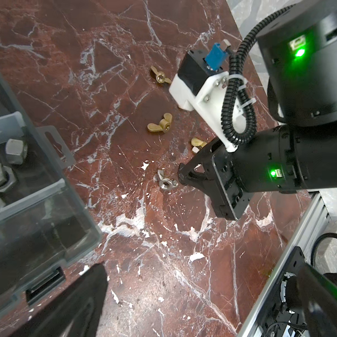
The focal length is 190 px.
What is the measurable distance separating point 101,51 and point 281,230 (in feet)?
1.58

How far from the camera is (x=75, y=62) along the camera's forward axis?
0.28 metres

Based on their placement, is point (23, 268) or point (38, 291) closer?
point (38, 291)

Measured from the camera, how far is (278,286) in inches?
14.12

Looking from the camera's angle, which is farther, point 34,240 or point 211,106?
point 34,240

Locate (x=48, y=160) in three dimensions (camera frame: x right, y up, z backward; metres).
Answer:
(-0.113, 0.007, -0.210)

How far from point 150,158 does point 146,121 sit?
0.06 meters

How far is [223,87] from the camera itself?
17.3cm

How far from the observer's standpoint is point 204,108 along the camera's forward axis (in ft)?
0.56

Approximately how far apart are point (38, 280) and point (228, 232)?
0.888ft

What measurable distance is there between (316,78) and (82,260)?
10.78 inches

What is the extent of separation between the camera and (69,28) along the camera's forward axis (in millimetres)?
284

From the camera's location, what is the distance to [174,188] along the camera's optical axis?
1.009 ft

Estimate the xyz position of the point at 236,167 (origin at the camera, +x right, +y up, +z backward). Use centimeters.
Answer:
(6.6, 0.1, -17.3)

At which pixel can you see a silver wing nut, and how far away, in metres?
(166, 183), 0.297 metres

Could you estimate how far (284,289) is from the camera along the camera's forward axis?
0.35 metres

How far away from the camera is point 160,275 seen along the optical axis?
274 mm

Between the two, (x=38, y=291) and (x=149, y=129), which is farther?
(x=149, y=129)
